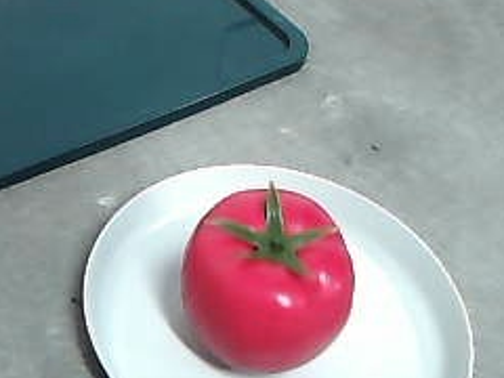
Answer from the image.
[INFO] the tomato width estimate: 7.8 centimetres
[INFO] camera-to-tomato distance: 41.4 centimetres
